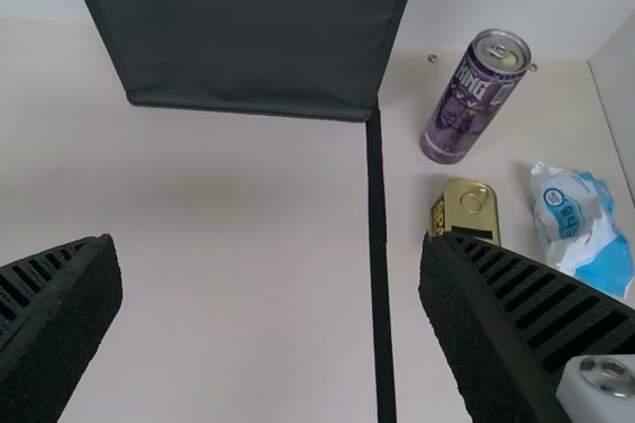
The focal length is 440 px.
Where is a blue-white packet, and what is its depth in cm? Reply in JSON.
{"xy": [582, 241], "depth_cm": 41.9}
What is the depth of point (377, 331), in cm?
43.1
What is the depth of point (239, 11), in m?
0.407
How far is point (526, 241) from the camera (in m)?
0.486
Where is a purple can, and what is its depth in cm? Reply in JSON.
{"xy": [497, 60], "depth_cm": 39.4}
